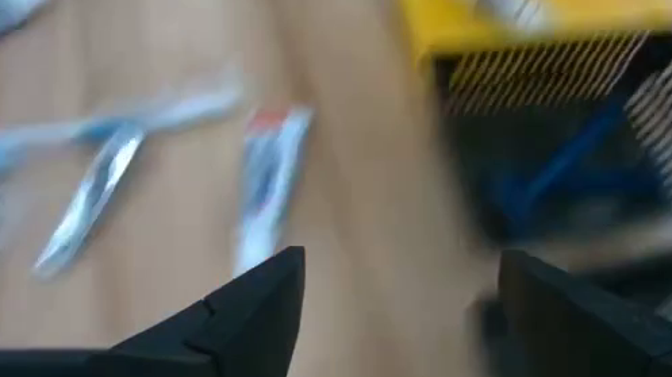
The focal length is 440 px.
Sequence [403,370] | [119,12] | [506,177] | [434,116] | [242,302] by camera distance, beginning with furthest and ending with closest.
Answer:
1. [119,12]
2. [434,116]
3. [506,177]
4. [403,370]
5. [242,302]

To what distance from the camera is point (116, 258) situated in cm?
23.9

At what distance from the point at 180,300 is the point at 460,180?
0.165 m

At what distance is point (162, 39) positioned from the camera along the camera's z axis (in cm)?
29.7

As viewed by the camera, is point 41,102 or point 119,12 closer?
point 41,102

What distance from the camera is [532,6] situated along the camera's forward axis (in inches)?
11.12

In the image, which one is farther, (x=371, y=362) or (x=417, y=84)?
(x=417, y=84)

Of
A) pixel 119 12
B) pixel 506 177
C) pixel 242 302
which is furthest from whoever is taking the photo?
pixel 119 12

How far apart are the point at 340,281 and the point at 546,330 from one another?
15.7 centimetres

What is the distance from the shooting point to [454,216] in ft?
0.801

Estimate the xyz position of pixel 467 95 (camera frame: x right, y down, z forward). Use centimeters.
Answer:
(7.7, -5.5, 25.3)

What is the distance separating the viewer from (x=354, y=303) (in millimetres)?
227

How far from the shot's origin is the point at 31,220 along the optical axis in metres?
0.248

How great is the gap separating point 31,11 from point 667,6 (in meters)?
0.397

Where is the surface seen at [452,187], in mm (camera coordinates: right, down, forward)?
(68, -1, 252)

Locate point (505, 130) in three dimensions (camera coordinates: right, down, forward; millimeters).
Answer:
(104, -36, 263)

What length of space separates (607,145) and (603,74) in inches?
1.70

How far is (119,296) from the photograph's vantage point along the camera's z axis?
0.231 meters

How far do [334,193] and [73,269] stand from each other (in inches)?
5.55

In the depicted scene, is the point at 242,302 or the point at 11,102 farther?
the point at 11,102

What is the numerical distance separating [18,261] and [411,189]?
8.32 inches

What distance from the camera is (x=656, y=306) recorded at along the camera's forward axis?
190 millimetres

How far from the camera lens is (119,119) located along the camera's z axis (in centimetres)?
26.2
